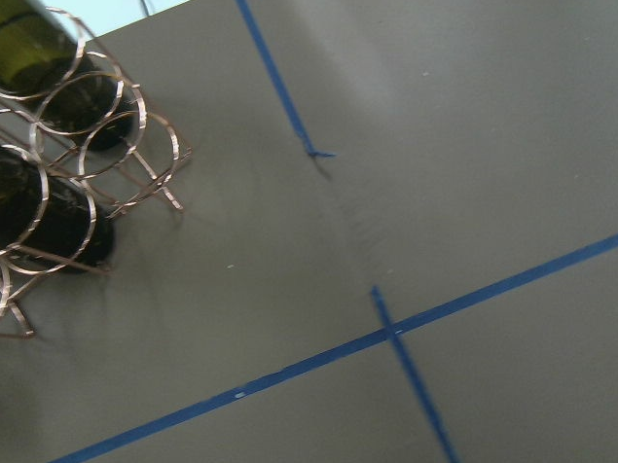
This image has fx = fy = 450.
Need depth of pixel (500, 245) from the camera. Roughly is fine. roughly 385 millimeters
Need depth of pixel (80, 381) from the camera. Roughly is fine. roughly 400 millimeters
Need depth of pixel (420, 384) from the camera. Roughly is fine. roughly 363 millimeters
Need depth of pixel (95, 145) from the camera. Roughly is fine. roughly 440 millimeters
Need depth of pixel (291, 83) from the camera. Roughly is fine. roughly 449 millimeters
Need depth of pixel (538, 96) from the camera. Roughly is fine. roughly 415 millimeters
